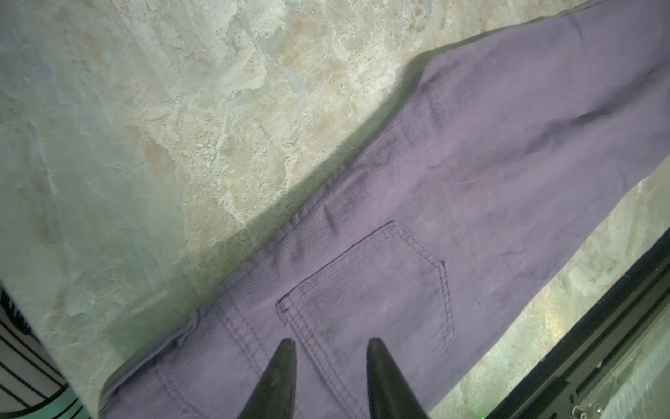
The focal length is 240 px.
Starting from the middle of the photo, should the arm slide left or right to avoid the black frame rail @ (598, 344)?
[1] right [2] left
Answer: 2
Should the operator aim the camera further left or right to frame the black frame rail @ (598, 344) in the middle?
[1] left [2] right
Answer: 2
